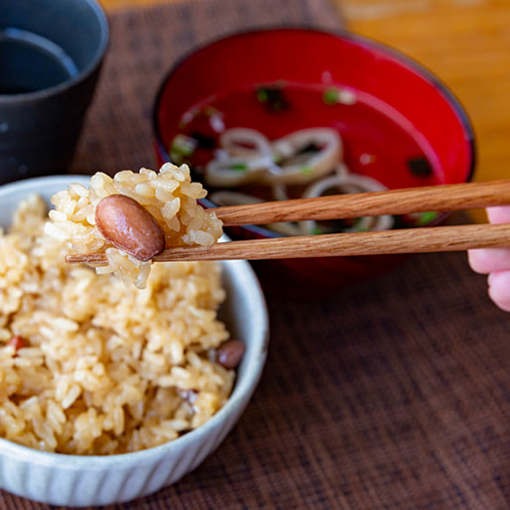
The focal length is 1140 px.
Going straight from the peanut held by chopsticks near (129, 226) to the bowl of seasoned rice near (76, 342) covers 0.06 m.
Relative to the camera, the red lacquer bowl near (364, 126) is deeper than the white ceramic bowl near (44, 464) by 0.13 m.
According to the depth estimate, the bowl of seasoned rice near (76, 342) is 0.34 m from the camera.
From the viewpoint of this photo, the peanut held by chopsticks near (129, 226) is 0.29 m away.
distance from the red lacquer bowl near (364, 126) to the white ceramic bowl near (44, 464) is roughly 0.20 m
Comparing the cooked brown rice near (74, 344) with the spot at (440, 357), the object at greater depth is the spot at (440, 357).
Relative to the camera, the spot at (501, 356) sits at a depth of 0.40 m.
